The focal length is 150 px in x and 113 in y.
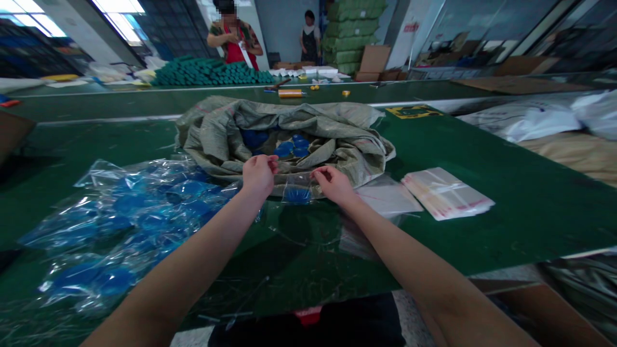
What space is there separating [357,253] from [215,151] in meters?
0.50

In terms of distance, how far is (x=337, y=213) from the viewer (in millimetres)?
373

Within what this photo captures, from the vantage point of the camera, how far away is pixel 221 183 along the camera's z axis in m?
0.45

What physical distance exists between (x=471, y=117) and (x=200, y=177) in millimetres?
1451

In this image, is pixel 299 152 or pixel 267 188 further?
pixel 299 152

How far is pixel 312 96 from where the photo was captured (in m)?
1.13

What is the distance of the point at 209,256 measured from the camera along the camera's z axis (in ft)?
0.75

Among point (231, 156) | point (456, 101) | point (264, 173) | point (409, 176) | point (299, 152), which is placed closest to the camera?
point (264, 173)

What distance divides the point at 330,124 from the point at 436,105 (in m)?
0.96

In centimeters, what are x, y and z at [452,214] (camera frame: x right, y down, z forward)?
(31.4, 11.6, 33.6)

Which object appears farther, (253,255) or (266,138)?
(266,138)

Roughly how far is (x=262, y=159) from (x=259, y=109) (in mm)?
447

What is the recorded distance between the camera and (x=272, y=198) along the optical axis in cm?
41.2

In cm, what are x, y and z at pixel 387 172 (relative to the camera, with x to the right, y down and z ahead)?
(24.3, -1.5, 48.7)

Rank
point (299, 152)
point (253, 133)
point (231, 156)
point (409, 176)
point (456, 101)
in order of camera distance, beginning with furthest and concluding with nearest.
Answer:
point (456, 101) → point (253, 133) → point (299, 152) → point (231, 156) → point (409, 176)

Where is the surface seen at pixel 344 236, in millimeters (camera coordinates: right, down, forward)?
(69, 178, 331)

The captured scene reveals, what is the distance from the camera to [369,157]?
47.3 cm

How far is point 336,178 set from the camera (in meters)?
0.32

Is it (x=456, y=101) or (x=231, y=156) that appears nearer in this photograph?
(x=231, y=156)

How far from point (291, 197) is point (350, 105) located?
2.170 ft

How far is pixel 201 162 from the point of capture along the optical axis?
1.395 feet

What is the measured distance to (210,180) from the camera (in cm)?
45.8

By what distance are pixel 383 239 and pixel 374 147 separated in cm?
31.3
